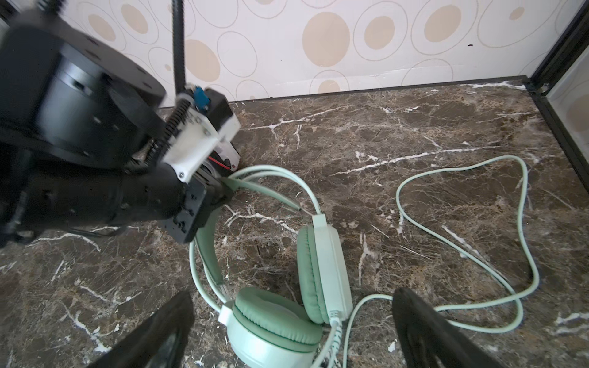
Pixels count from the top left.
hand-cam up/down offset from the gripper axis to the mint-green headset (centimetres; positive means up): -10.0
the earcup at (309, 279) offset from the jaw tips along pointing direction (centimetres): 7.8
the earcup at (309, 279) left-right relation to gripper: right
the mint-green headset left or right of hand: left
